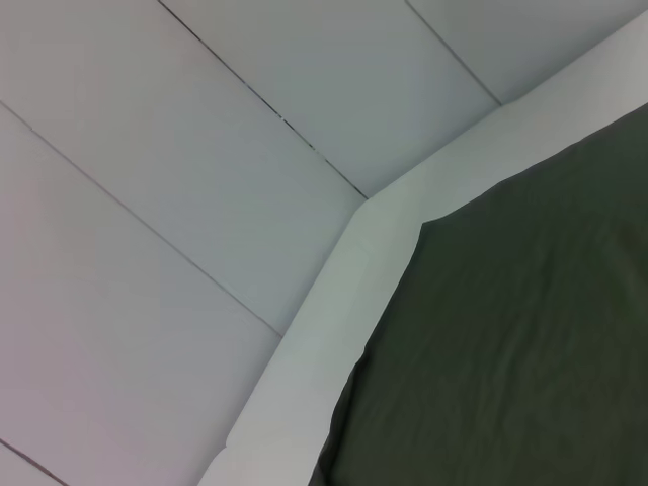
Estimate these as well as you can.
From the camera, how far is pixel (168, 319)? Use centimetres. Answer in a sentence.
It's about 100.5 centimetres away.
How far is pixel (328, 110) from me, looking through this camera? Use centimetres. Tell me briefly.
Roughly 119.7 centimetres from the viewpoint.
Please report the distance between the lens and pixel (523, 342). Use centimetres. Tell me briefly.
Around 52.0 centimetres.
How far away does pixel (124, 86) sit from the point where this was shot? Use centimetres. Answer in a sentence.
I'd estimate 108.9 centimetres.
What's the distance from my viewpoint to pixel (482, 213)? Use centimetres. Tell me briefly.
About 77.2 centimetres.
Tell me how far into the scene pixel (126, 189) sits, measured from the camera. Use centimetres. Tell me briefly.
Looks like 103.2 centimetres.
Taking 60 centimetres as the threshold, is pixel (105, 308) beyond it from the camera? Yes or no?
Yes.
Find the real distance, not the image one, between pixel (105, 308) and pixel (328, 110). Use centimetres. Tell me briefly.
About 55.4 centimetres apart.
